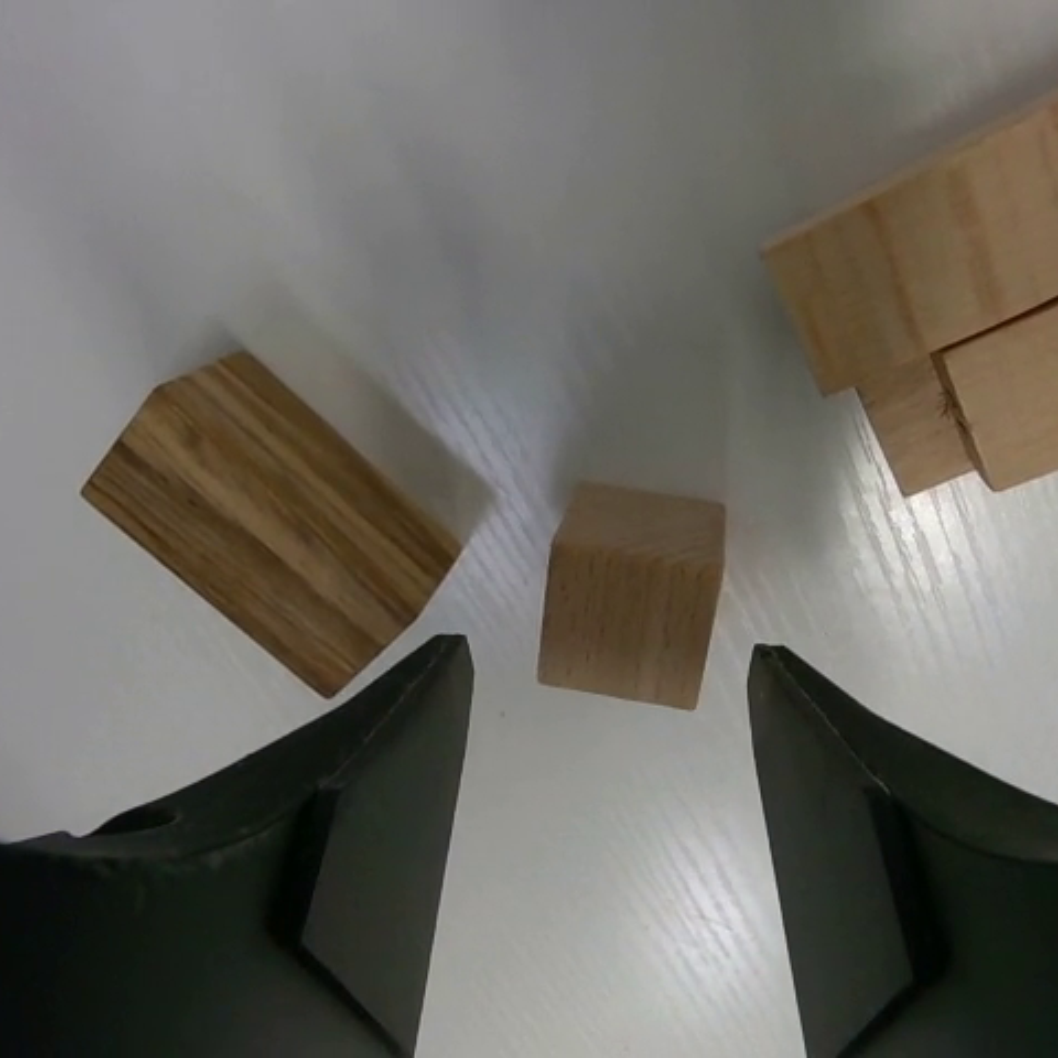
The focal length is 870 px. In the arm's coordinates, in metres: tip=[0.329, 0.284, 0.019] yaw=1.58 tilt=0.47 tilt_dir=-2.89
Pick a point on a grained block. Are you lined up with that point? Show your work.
Grained block: pixel (638, 556)
Going straight down, the gripper lands at: (605, 648)
Offset right in the image ≈ 0.005 m
Offset up in the image ≈ 0.017 m
Image right, in the arm's axes = (cos(yaw), sin(yaw)) = (cos(1.58), sin(1.58)) = (-0.009, 1.000)
Image up, in the arm's axes = (-sin(yaw), cos(yaw)) = (-1.000, -0.009)
Move = offset right * image right + offset up * image up = 0.005 * (-0.009, 1.000) + 0.017 * (-1.000, -0.009) = (-0.017, 0.005) m
Target = tip + move = (0.329, 0.284) + (-0.017, 0.005) = (0.312, 0.289) m
Length of the move = sqrt((-0.017)^2 + 0.005^2) = 0.018 m
Lined up (within 0.02 m)? 0.018 < 0.02, so yes
